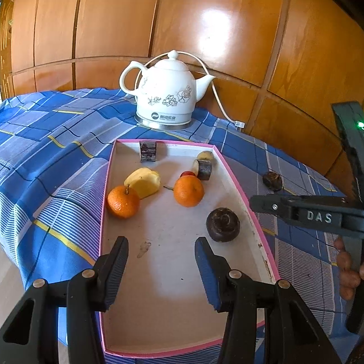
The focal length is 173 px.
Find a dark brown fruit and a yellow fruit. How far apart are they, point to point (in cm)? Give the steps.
Dark brown fruit: at (223, 224), depth ≈ 19.4 cm
Yellow fruit: at (143, 182), depth ≈ 23.0 cm
Offset across the image ≈ 11.0 cm
Depth offset = 23.0 − 19.4 = 3.6 cm
Total distance = √(offset across the image² + depth offset²) = √(11.0² + 3.6²) = 11.6 cm
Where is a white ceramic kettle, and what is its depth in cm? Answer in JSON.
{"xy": [166, 89], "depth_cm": 32.8}
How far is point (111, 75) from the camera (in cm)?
54.2
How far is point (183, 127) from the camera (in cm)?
41.1
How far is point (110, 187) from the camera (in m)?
0.232
